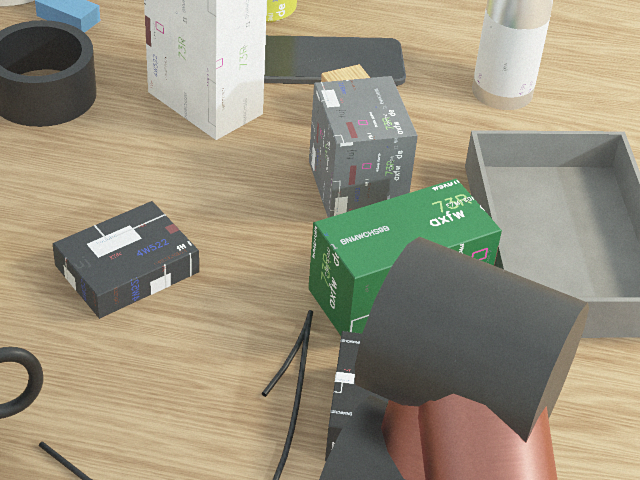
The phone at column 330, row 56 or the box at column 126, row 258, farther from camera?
The phone is the farther one.

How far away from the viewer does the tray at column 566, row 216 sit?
Somewhere near 1.065 m.

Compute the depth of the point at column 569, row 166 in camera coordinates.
About 1.112 m from the camera.

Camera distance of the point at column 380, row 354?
The camera is 0.601 m from the point at column 380, row 354.

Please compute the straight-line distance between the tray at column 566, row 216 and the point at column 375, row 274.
Roughly 0.236 m.

